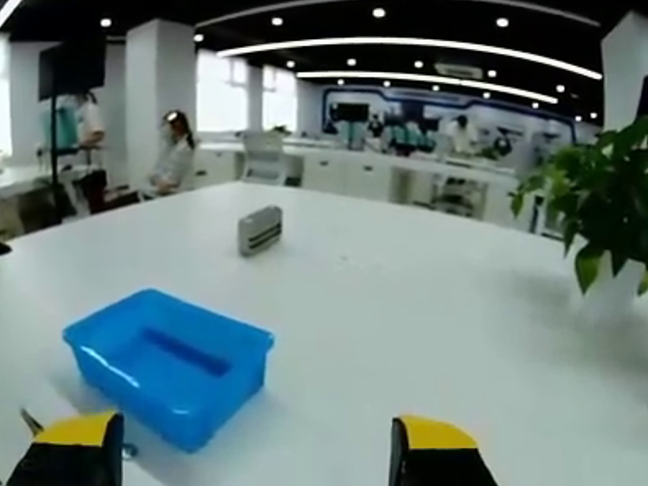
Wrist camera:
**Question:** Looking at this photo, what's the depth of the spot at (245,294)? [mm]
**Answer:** About 464 millimeters from the camera.

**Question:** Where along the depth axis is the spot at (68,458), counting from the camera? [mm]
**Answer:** Estimated at 83 millimeters.

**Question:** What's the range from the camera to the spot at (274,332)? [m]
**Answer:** I'd estimate 0.384 meters.

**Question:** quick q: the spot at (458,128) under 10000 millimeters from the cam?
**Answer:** yes

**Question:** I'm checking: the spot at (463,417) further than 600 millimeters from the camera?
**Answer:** no

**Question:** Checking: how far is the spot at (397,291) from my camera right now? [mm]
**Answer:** About 514 millimeters from the camera.

